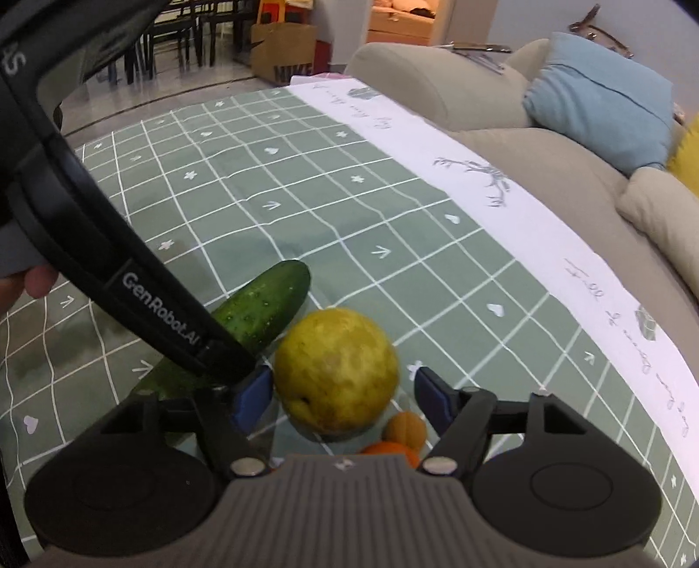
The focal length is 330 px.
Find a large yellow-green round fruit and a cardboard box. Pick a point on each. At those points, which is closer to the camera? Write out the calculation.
Large yellow-green round fruit: pixel (339, 369), depth ≈ 12.1 cm
Cardboard box: pixel (284, 50), depth ≈ 136.9 cm
Comparison: 12.1 < 136.9
Answer: large yellow-green round fruit
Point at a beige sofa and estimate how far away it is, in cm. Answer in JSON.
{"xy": [546, 144], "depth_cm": 53.7}
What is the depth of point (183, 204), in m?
0.268
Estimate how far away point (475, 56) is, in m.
0.625
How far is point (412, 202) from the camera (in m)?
0.313
